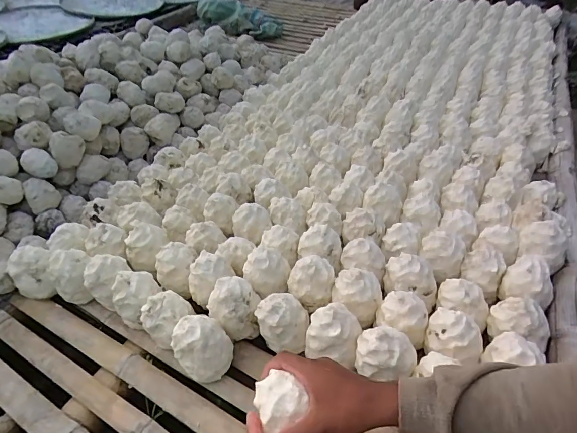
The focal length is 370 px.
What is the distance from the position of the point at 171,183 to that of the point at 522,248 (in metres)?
0.778

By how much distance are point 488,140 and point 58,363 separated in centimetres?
112.5

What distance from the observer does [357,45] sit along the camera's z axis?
5.479ft

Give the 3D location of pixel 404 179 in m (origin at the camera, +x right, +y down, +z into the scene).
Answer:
(0.285, -0.090, 0.905)

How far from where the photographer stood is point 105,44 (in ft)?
3.816

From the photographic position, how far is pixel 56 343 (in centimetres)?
70.3

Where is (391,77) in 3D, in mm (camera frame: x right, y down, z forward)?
(359, -482, 1283)

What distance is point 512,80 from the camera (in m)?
1.361

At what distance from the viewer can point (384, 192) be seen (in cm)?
81.8

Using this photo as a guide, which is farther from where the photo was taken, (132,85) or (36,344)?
(132,85)

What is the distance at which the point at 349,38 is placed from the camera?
1.860 metres

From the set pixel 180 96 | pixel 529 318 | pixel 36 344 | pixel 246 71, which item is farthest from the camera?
pixel 246 71

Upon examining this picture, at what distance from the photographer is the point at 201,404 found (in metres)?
0.596

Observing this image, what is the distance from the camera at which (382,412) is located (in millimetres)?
374

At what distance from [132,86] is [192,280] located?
26.91 inches

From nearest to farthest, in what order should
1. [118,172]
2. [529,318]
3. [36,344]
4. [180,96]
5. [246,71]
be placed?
1. [529,318]
2. [36,344]
3. [118,172]
4. [180,96]
5. [246,71]

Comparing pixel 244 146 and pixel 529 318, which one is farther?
pixel 244 146

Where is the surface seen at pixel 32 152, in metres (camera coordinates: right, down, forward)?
(-0.601, -0.151, 0.885)

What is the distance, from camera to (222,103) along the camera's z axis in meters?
1.291

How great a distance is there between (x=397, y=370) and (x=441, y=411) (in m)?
0.197

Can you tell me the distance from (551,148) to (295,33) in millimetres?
1586

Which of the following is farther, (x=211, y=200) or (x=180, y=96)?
(x=180, y=96)

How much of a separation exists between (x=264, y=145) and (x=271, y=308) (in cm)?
57.3
